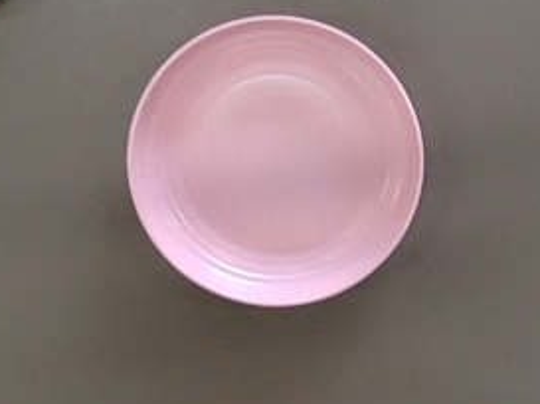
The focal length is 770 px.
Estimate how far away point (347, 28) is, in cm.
51.9
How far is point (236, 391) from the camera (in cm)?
56.5
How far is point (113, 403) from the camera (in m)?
0.57
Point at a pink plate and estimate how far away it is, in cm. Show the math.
Location: (275, 159)
Opposite edges: (127, 161), (424, 161)
Size in pixels = 424 - 127 = 297 px
Actual size: about 19.8 cm
Depth = focal length * actual size / size in pixels = 770 * 19.8 / 297 = 51.3 cm
